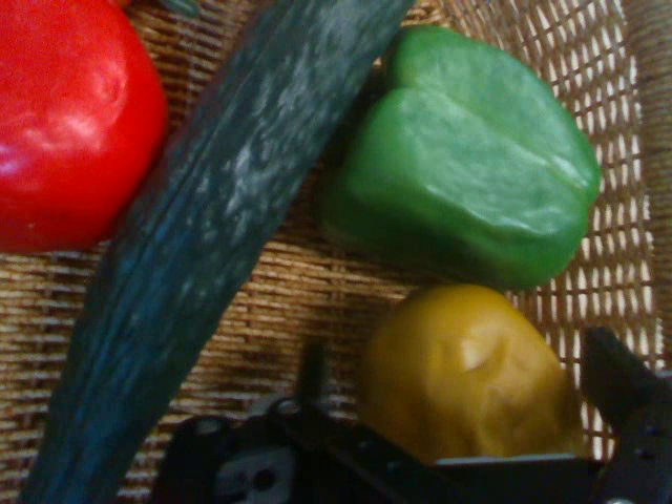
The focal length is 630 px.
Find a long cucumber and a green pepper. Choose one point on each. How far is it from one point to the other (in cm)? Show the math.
Long cucumber: at (201, 252), depth ≈ 16.4 cm
Green pepper: at (462, 158), depth ≈ 17.8 cm
Offset in the image plane ≈ 7.5 cm
Depth offset = 17.8 − 16.4 = 1.4 cm
Straight-line distance = √(offset in the image plane² + depth offset²) = √(7.5² + 1.4²) = 7.6 cm
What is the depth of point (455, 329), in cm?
17.6
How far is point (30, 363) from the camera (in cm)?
20.2
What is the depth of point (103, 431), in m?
0.169
